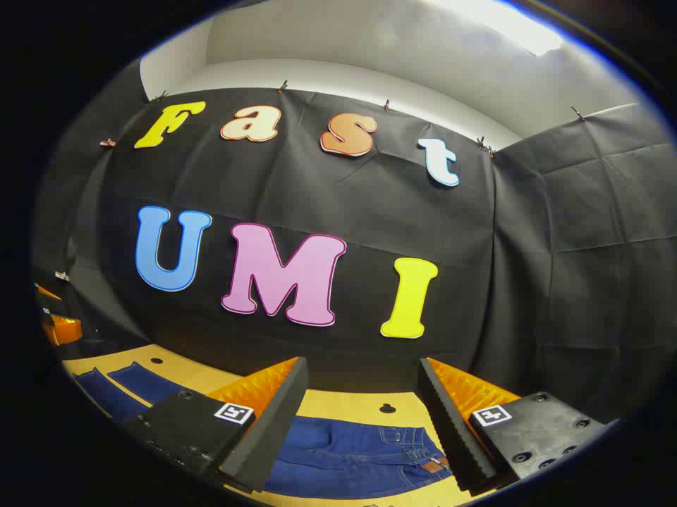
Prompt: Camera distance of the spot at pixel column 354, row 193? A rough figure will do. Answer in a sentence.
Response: The camera is 70 cm from the spot at pixel column 354, row 193.

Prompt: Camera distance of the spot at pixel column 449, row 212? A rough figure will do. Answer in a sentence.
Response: The camera is 75 cm from the spot at pixel column 449, row 212.

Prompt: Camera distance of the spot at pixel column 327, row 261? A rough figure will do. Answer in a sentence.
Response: The camera is 66 cm from the spot at pixel column 327, row 261.

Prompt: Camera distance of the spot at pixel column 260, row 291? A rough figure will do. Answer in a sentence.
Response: The camera is 63 cm from the spot at pixel column 260, row 291.

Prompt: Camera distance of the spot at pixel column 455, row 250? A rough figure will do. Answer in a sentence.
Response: The camera is 73 cm from the spot at pixel column 455, row 250.

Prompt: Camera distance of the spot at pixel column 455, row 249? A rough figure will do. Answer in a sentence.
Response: The camera is 73 cm from the spot at pixel column 455, row 249.

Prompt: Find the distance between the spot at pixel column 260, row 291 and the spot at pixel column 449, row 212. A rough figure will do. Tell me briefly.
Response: Somewhere around 72 cm.

